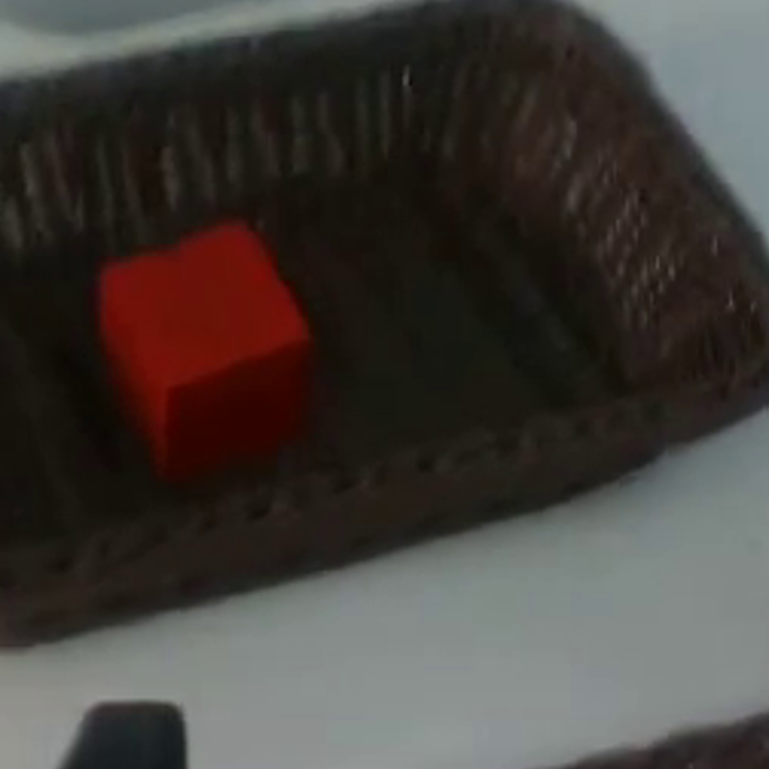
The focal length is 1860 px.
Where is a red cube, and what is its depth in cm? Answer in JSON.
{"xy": [205, 334], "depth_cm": 54.4}
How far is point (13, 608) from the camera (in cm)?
48.8
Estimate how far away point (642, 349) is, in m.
0.603
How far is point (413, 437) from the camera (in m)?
0.590
